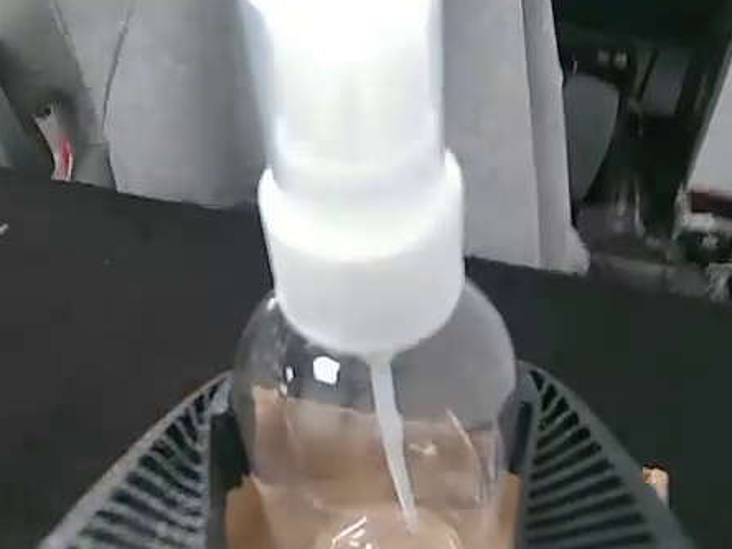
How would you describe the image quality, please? Slightly blurry, with overexposed white areas
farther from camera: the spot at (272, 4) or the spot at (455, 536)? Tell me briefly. The spot at (455, 536), by depth.
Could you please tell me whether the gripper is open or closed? Partly open, around a bottle
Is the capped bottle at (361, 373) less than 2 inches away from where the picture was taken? No.
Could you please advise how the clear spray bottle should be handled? Please hold it gently by its body and keep it upright, so that the plastic isn't crushed and nothing spills.
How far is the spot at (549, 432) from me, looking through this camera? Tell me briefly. 4.2 inches from the camera.
